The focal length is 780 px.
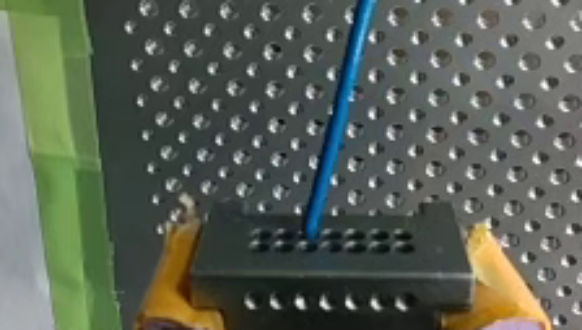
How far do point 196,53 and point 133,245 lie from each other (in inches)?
5.10

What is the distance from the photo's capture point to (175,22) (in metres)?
0.378

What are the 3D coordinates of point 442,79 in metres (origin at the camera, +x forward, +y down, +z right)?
(0.366, -0.041, 0.072)

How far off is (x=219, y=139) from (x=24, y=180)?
12.0 cm

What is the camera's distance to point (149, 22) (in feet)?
1.247

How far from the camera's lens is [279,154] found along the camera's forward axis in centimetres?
40.8

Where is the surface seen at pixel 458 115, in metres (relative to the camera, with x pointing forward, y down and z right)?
(0.379, -0.024, 0.082)

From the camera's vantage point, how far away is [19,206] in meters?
0.459

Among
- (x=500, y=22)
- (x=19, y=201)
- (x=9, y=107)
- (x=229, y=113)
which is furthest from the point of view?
(x=19, y=201)

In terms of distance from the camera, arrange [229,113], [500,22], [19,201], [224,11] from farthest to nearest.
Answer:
[19,201] > [229,113] > [224,11] > [500,22]

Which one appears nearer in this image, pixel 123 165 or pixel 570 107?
pixel 570 107

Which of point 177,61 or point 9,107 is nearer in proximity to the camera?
point 177,61

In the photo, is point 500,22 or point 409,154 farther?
point 409,154

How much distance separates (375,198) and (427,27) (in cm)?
9.8

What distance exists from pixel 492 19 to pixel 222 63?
13.1cm

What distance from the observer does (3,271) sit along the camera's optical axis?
1.610ft

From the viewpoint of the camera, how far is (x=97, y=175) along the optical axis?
1.424 feet

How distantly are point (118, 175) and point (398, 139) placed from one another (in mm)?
155

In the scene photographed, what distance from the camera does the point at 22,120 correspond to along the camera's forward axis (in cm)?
42.6

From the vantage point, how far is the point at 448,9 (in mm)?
348

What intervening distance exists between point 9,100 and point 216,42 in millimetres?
123

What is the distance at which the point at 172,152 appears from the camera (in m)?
0.421

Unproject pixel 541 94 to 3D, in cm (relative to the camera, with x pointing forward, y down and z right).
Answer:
(36.0, -3.3, 11.7)
